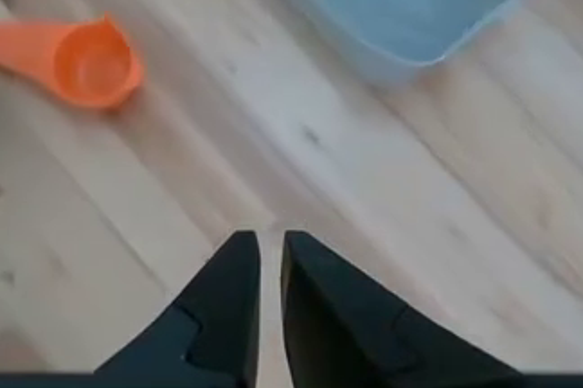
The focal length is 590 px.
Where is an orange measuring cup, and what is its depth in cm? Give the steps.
Pixel: (78, 58)
Opposite edges: (58, 22), (63, 99)
Apparent size = √((63 − 58)² + (99 − 22)²) = 77 px
Physical size ≈ 5.6 cm
Distance = focal length × physical size ÷ apparent size = 590 × 5.6 ÷ 77 = 42.9 cm
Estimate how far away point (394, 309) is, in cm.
7.5
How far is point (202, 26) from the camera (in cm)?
43.3
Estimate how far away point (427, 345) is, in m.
0.065
